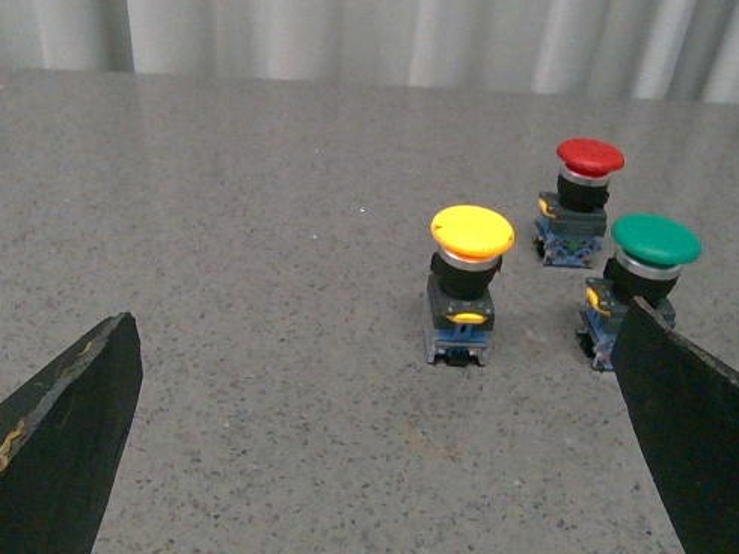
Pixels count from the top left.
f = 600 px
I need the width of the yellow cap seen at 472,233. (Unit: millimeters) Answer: About 38 millimeters.
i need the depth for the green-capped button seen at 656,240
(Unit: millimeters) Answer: That's 276 millimeters.
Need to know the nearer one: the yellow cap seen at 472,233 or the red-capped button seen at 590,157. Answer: It looks like the yellow cap is nearer.
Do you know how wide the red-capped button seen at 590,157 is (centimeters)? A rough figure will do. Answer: Around 4 centimeters across.
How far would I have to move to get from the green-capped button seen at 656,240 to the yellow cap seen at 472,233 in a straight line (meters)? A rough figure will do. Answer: My estimate is 0.08 meters.
